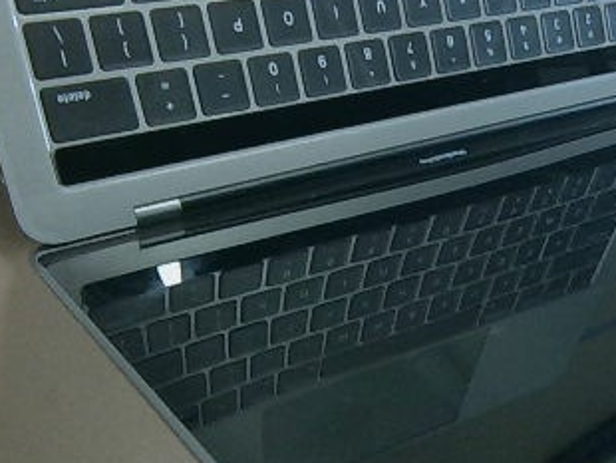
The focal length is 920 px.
camera depth of pixel <340, 215>	31cm
closest between pixel <454, 38> and pixel <259, 287>	pixel <259, 287>
pixel <402, 245> z distance from camera	28cm
